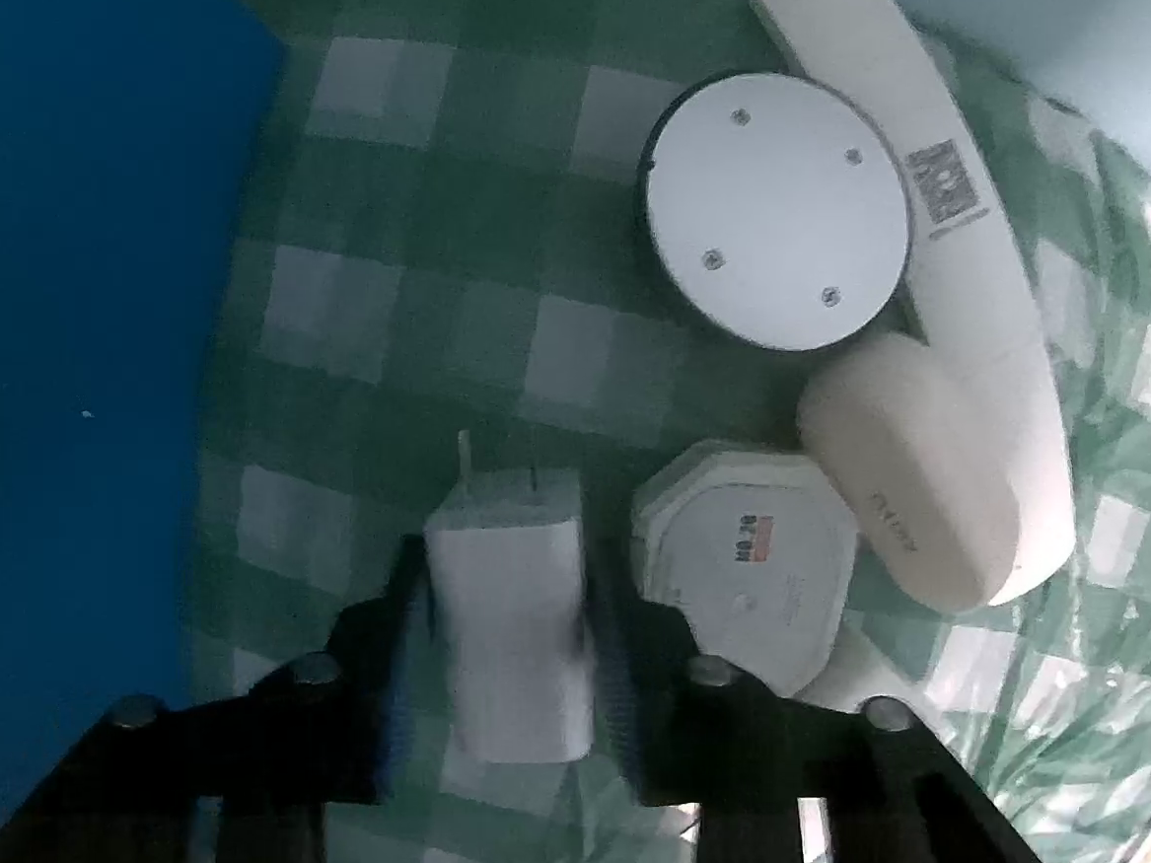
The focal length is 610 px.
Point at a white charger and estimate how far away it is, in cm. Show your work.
Location: (518, 622)
Edges: (438, 618), (584, 608)
Size in the image = √((584 - 438)² + (618 - 608)²) = 146 px
True size ≈ 2.6 cm
Distance = focal length × true size / size in the image = 610 × 2.6 / 146 = 10.9 cm
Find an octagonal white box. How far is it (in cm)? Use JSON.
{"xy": [745, 553], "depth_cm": 12.2}
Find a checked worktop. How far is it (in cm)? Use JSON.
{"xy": [433, 180], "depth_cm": 14.1}
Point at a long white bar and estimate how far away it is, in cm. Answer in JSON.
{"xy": [916, 161], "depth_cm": 11.4}
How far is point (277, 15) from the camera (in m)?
0.140
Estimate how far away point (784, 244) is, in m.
0.107
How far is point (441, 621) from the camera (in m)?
0.106
